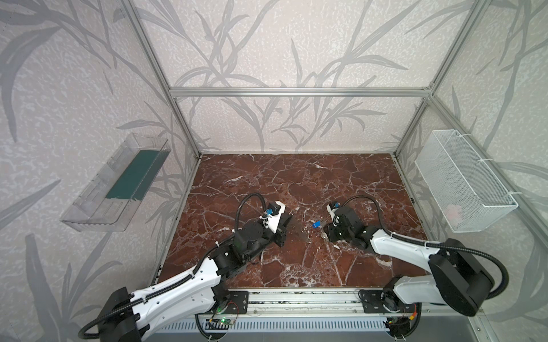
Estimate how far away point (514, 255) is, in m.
0.643
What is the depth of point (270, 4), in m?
0.735
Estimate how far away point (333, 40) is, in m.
0.826
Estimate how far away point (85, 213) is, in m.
0.592
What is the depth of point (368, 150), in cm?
128.3
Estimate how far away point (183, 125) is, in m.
1.073
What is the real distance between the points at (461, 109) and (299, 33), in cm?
70.2
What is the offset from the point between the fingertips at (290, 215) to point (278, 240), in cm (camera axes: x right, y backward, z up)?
-4.1, 7.6, -6.2
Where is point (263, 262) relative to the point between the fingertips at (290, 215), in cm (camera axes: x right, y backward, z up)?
-11.0, -11.2, -21.2
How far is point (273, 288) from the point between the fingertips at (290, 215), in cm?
30.0
